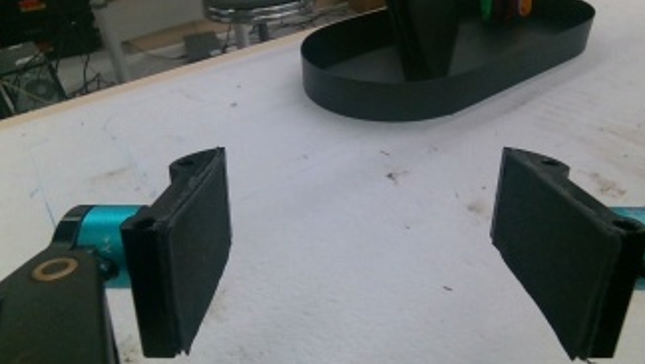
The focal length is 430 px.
Prompt: i need the depth for the surface at (488, 195)
Answer in a sentence.
Response: The photo places the surface at (488, 195) at a depth of 233 mm.

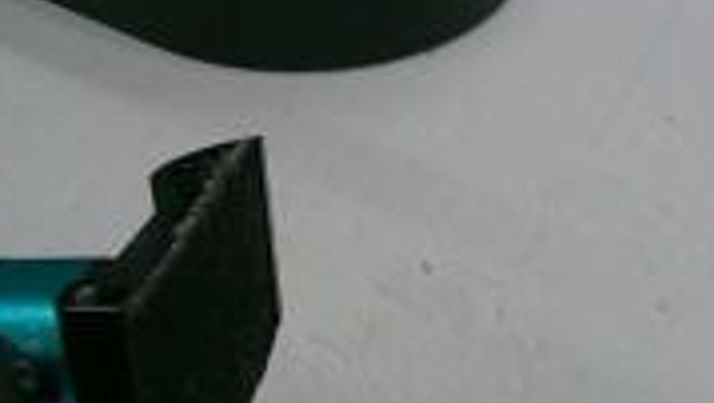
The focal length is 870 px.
Prompt: i need the depth for the surface at (692, 5)
Answer in a sentence.
Response: The photo places the surface at (692, 5) at a depth of 281 mm.

